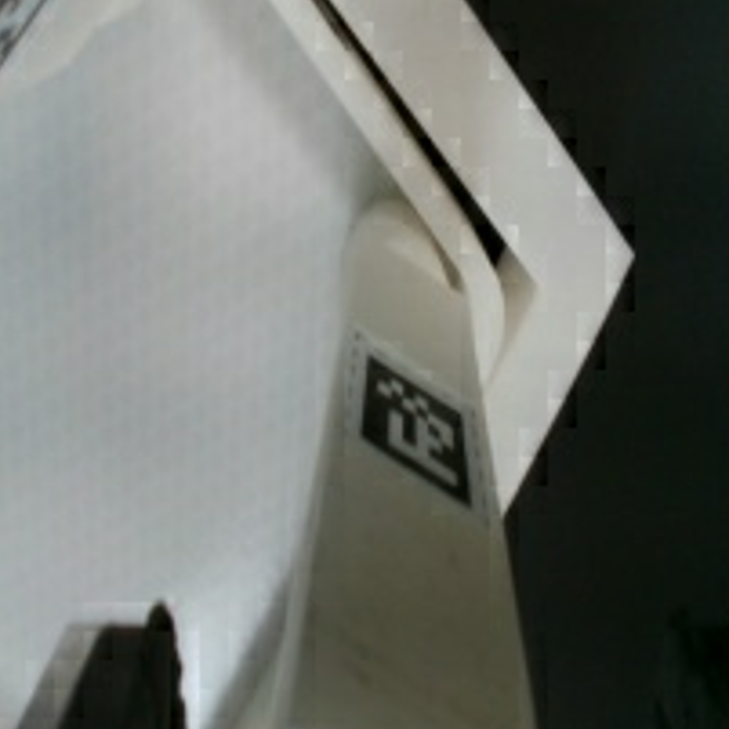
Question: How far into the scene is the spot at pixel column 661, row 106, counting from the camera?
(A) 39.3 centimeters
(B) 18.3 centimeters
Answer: B

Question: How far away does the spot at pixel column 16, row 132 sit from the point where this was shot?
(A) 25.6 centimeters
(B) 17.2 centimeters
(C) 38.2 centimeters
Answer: B

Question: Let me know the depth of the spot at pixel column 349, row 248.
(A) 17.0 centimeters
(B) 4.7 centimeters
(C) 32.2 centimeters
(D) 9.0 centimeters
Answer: A

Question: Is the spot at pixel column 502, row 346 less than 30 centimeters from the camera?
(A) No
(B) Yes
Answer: B

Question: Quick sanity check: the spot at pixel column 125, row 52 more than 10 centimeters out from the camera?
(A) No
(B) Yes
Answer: B

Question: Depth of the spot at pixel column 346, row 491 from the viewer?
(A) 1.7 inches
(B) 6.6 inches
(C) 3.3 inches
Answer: C

